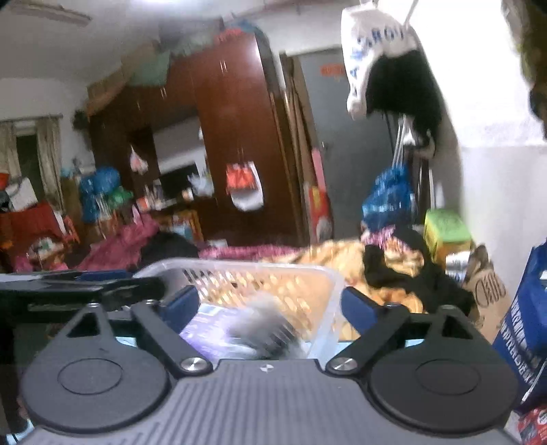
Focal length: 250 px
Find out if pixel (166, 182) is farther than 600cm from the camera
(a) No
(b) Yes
a
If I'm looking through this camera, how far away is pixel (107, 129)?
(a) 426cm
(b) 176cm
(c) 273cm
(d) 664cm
c
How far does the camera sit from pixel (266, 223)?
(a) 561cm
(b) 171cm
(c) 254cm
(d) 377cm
c
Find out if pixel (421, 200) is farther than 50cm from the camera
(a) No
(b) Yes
b
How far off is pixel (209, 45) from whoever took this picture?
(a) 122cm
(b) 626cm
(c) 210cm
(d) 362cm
c
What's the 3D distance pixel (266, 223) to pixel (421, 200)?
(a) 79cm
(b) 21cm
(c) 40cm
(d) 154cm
d
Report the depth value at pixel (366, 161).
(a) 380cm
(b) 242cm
b
